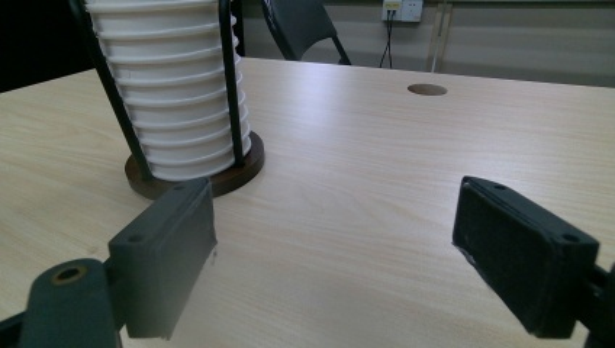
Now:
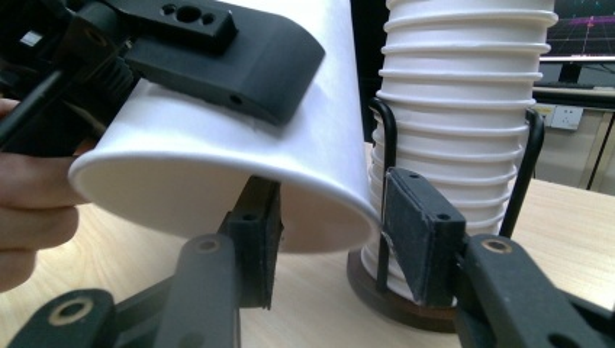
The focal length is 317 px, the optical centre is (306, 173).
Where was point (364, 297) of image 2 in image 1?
[138, 190]
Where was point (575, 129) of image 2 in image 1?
[418, 21]
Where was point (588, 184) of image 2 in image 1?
[431, 68]
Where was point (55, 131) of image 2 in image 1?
out of view
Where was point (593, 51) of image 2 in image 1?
out of view
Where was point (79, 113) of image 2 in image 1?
out of view
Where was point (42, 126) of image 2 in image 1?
out of view
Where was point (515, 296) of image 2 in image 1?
on the gripper
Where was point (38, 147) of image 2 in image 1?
out of view
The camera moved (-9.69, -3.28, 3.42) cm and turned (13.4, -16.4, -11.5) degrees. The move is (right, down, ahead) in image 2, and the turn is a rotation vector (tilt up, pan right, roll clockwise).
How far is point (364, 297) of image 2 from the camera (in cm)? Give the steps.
Match in image 1: (138, 190)
Lens distortion: small
With the camera's turn undone = (138, 190) rotated by (-13.4, 16.4, 11.5) degrees = (231, 238)
Shift in x = 231 - 364 = -133 px
Pixels from centre = 231 - 306 = -75 px
Depth = (focal length * move right - pixels from centre * move ahead) / shift = (317 * (-9.69) - (-75) * 3.42) / (-133) = (-3071.73 - (-256.5)) / (-133) = -2815.23 / (-133) = 21.2 cm
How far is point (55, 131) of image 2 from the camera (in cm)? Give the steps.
Match in image 1: out of view, so can't triangulate
Estimated depth ~ 11.4 cm
